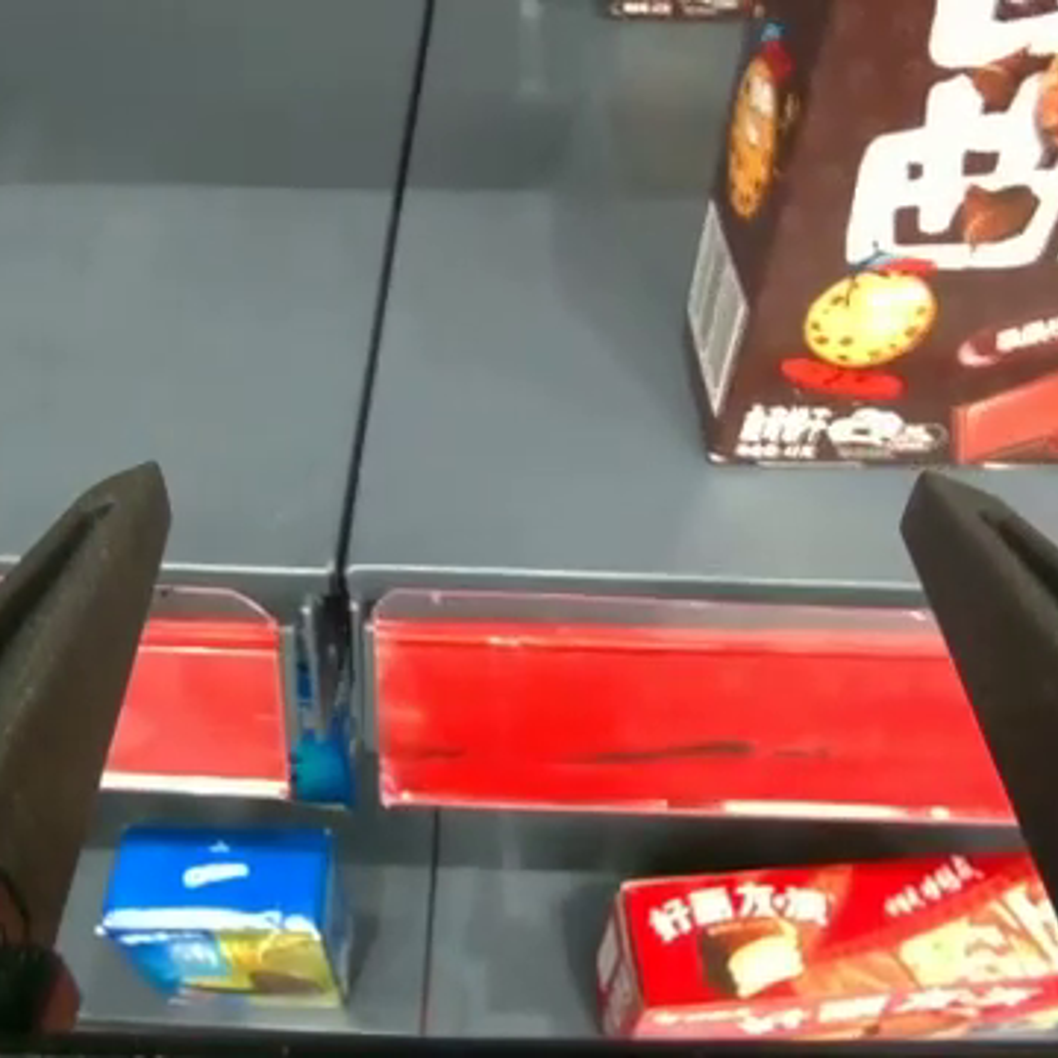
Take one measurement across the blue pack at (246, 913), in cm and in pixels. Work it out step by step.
Real size ≈ 9.6 cm
Edges: (104, 911), (324, 915)
Size in the image = sqrt((324 - 104)^2 + (915 - 911)^2) = 220 px
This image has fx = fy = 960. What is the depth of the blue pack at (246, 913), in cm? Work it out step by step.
Distance = focal length * real size / size in the image = 960 * 9.6 / 220 = 41.9 cm
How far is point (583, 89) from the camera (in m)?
0.293
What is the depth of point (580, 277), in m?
0.237
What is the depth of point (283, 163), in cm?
26.9
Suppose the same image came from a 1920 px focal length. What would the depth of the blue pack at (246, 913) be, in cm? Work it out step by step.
Distance = focal length * real size / size in the image = 1920 * 9.6 / 220 = 83.8 cm
